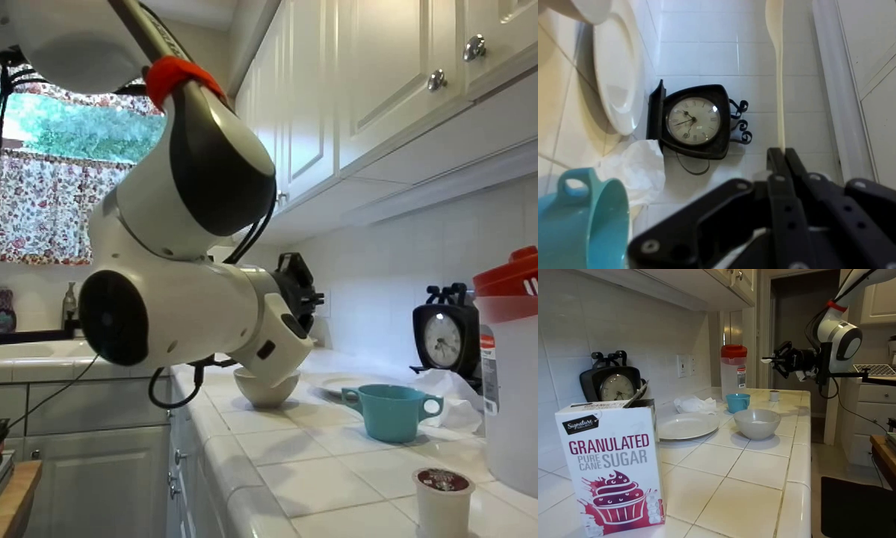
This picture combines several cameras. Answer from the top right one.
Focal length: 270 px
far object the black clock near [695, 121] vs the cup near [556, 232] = the black clock
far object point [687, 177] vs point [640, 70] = point [687, 177]
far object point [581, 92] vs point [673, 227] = point [581, 92]
